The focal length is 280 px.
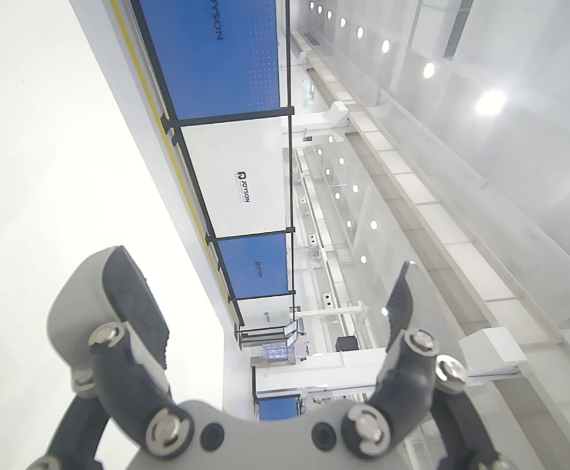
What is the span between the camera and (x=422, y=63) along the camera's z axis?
4.426m

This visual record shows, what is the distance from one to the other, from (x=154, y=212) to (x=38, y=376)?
13.58 inches

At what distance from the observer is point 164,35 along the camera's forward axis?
1.883 m

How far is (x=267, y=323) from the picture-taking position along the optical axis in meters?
3.830

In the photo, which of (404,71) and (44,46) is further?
(404,71)

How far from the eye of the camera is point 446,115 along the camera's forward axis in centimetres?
404.7

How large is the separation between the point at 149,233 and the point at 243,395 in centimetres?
364.5

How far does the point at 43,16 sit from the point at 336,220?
6494mm

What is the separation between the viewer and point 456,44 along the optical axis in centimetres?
384.4

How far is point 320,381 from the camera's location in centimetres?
362.8

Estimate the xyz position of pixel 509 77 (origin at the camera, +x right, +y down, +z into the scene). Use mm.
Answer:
(2484, -1749, 3136)

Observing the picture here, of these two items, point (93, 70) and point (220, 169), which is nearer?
point (93, 70)

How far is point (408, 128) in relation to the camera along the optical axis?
4758 mm

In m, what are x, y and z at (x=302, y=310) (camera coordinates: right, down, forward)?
(0.345, 1.518, 5.300)

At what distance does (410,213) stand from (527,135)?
1.858m

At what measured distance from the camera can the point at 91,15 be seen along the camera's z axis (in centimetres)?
136.2

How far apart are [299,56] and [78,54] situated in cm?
837.8

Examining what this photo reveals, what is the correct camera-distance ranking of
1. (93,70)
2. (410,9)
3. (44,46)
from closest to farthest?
(44,46), (93,70), (410,9)

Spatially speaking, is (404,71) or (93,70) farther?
(404,71)

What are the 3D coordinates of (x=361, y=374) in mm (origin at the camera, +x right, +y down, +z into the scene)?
(1044, 1913, 3645)

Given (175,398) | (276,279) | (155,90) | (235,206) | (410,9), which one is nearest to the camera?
(175,398)

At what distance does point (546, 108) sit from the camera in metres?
2.763

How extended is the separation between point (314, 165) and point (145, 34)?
5787mm
